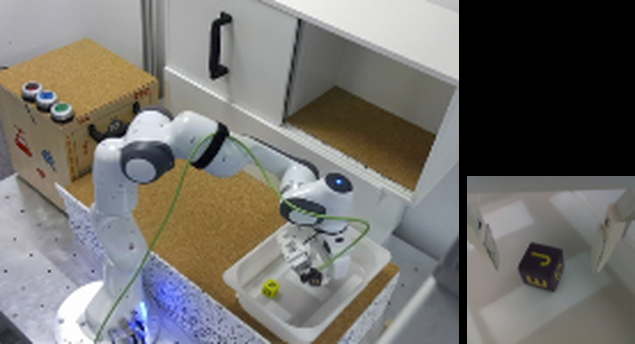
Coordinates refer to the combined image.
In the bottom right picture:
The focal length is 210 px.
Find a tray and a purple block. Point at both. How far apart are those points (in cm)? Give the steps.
Tray: pixel (578, 316), depth ≈ 21.8 cm
Purple block: pixel (542, 268), depth ≈ 20.8 cm
Difference across the image ≈ 6.2 cm
Depth difference = 21.8 - 20.8 = 1.0 cm
Total distance = sqrt(difference across the image^2 + depth difference^2) = sqrt(6.2^2 + 1.0^2) = 6.3 cm
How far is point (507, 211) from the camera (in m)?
0.302
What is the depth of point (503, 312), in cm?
22.1
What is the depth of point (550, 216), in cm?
29.5
